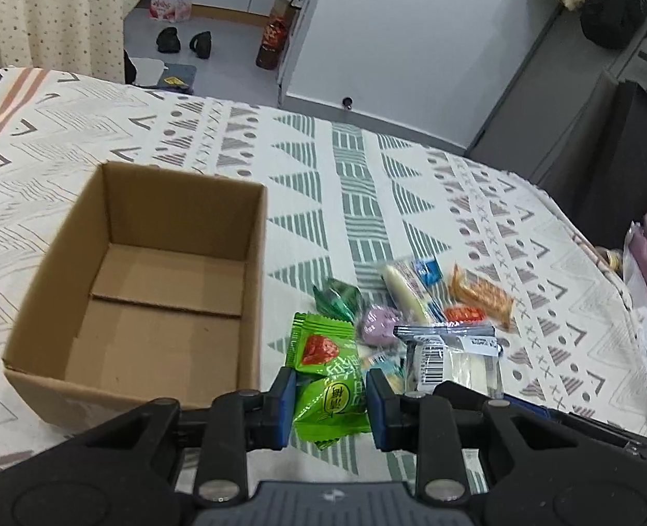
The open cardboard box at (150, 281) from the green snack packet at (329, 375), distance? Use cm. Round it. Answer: 24 cm
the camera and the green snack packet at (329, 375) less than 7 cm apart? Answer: nope
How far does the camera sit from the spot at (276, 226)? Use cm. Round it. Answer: 43 cm
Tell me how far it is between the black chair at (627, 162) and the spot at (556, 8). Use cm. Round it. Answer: 104 cm
